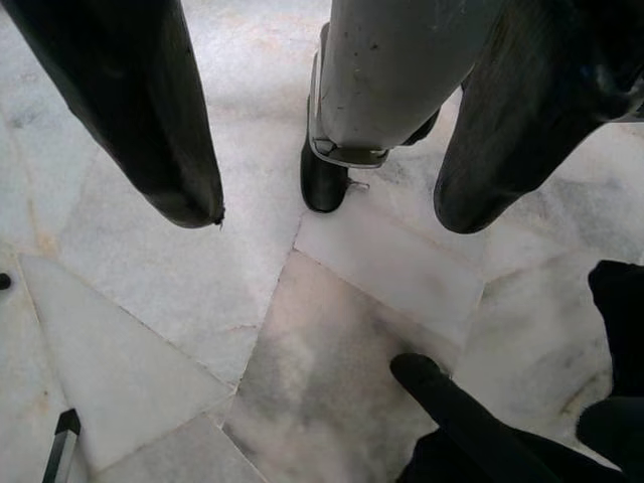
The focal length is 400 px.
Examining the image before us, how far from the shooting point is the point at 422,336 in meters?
0.623

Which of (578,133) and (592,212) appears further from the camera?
(592,212)

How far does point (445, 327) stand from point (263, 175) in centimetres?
36.5

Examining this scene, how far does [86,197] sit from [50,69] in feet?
2.020

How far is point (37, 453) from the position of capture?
581mm

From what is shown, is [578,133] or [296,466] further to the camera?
[296,466]

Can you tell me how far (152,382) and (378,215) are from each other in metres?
0.420

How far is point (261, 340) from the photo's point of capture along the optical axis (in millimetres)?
607

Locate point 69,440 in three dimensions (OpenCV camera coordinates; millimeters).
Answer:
(-347, 265, 557)

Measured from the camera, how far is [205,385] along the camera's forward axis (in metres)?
0.599

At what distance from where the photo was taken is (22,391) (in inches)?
22.94

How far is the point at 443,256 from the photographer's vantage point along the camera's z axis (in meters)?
0.628

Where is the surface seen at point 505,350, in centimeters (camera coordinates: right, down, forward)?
(29.1, 16.0, 63.1)

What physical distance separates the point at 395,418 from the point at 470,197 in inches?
23.69

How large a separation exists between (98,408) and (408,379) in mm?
448

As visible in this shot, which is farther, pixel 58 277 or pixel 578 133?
pixel 58 277

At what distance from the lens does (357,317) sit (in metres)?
0.618

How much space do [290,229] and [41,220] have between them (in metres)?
0.366

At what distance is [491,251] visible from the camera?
634mm

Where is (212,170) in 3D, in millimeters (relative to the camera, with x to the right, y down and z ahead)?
(-25, -18, 93)

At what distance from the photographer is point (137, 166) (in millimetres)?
69
